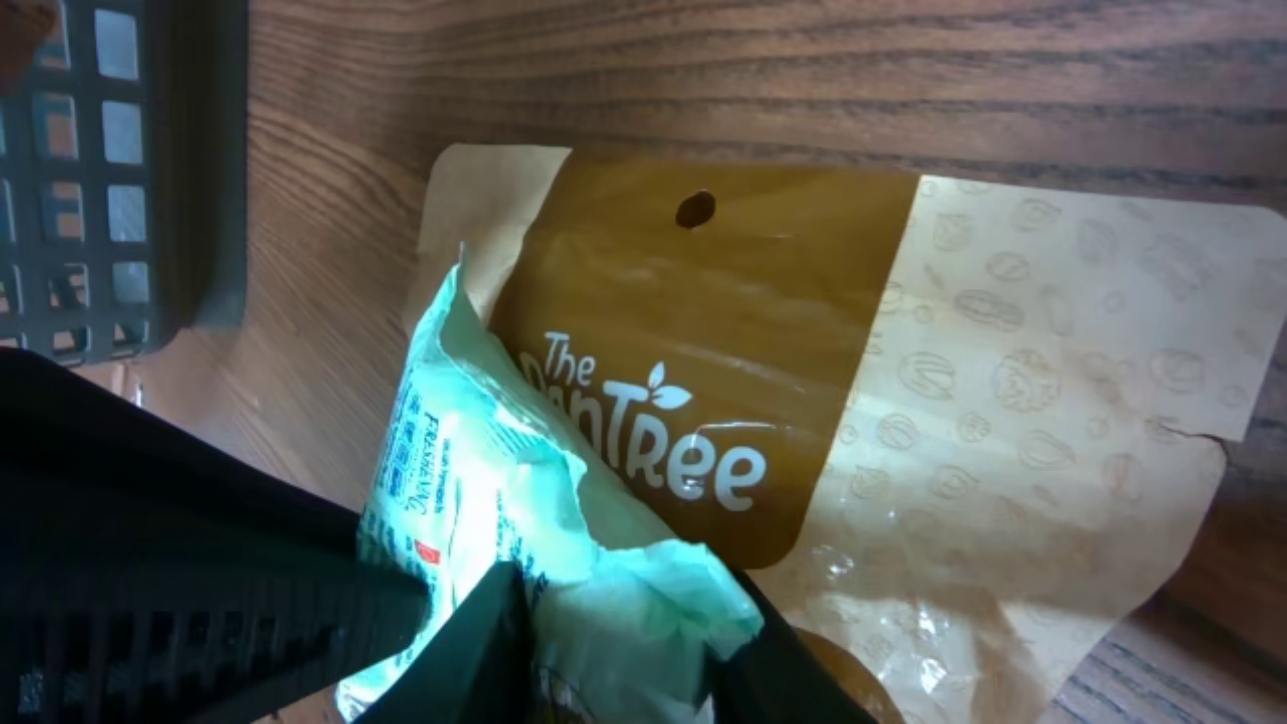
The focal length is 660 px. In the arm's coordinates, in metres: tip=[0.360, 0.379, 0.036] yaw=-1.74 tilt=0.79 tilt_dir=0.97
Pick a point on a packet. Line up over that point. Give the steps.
Packet: pixel (899, 373)
Spot straight below the gripper: (637, 598)
Error right in the image ~ 0.027 m
Error up in the image ~ 0.033 m
Image right, in the arm's axes = (cos(yaw), sin(yaw)) = (cos(-1.74), sin(-1.74)) = (-0.168, -0.986)
Image up, in the arm's axes = (-sin(yaw), cos(yaw)) = (0.986, -0.168)
Move = error right * image right + error up * image up = 0.027 * (-0.168, -0.986) + 0.033 * (0.986, -0.168) = (0.028, -0.032) m
Target = tip + move = (0.360, 0.379) + (0.028, -0.032) = (0.388, 0.347) m
Distance to move = sqrt(0.028**2 + (-0.032)**2) = 0.043 m
Lined up already (within 0.02 m)? 0.043 >= 0.02, so no
